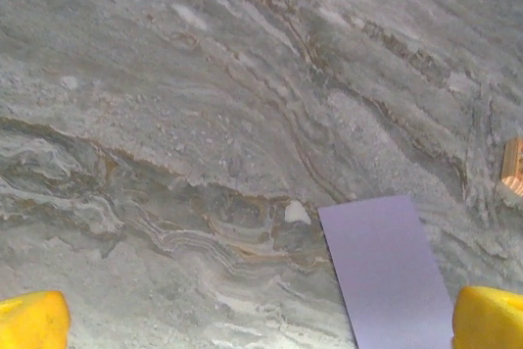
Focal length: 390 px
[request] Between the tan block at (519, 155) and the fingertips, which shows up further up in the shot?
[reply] The tan block at (519, 155)
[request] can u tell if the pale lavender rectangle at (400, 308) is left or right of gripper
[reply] right
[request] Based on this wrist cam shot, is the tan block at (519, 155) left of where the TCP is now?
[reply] No
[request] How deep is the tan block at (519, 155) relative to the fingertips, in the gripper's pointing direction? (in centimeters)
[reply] 30.7
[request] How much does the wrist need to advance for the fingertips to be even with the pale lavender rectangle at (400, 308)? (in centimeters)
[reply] 14.7
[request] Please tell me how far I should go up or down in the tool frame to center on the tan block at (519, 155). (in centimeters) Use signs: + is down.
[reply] 9.3
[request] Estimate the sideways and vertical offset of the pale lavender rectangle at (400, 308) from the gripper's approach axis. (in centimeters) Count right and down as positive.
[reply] [10.8, 14.9]
